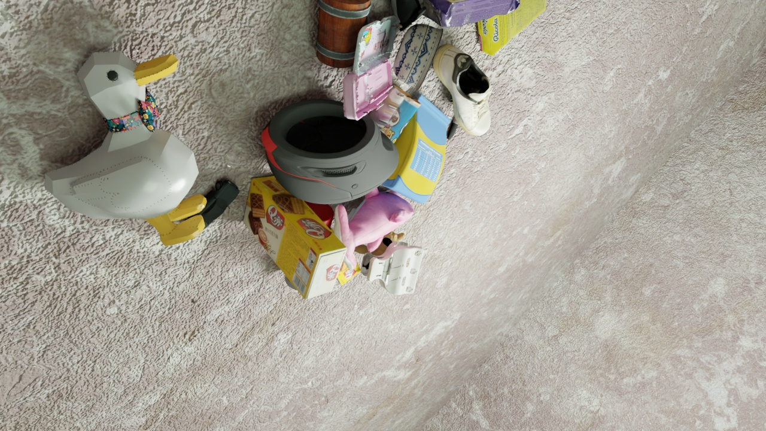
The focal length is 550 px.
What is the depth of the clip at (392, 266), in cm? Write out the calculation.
Edge pixels: (360, 268), (420, 268)
Real size parallel to the image plane ≈ 14.3 cm
Size in pixels = 420 - 360 = 60 px
Distance from the camera = focal length × real size / size in pixels = 550 × 14.3 / 60 = 131.1 cm
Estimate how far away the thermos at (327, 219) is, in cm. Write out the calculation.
Edge pixels: (320, 204), (296, 289)
Real size parallel to the image plane ≈ 18.9 cm
Size in pixels = √((320 - 296)² + (289 - 204)²) = 88 px
Distance from the camera = focal length × real size / size in pixels = 550 × 18.9 / 88 = 118.1 cm
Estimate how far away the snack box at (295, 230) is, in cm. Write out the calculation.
Edge pixels: (250, 182), (334, 286)
Real size parallel to the image plane ≈ 24.3 cm
Size in pixels = √((334 - 250)² + (286 - 182)²) = 134 px
Distance from the camera = focal length × real size / size in pixels = 550 × 24.3 / 134 = 99.7 cm
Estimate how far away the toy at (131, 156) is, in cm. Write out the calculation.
Edge pixels: (164, 55), (165, 244)
Real size parallel to the image plane ≈ 26.1 cm
Size in pixels = √((165 - 164)² + (244 - 55)²) = 189 px
Distance from the camera = focal length × real size / size in pixels = 550 × 26.1 / 189 = 76.0 cm
